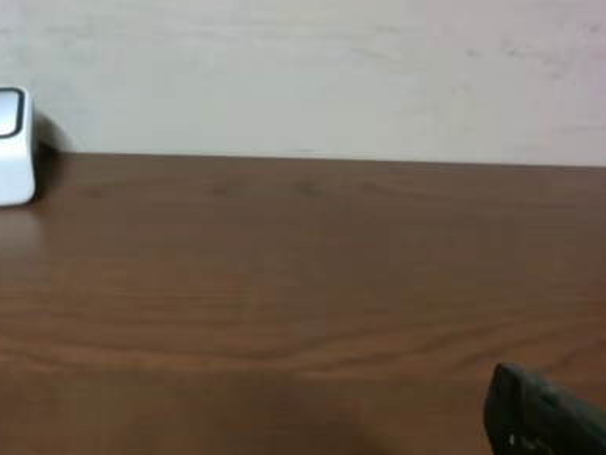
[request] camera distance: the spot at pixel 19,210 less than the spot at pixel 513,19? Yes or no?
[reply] yes
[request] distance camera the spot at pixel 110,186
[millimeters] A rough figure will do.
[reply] 514mm
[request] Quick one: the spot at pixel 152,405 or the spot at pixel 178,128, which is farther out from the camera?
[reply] the spot at pixel 178,128
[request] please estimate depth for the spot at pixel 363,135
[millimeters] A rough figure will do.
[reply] 623mm
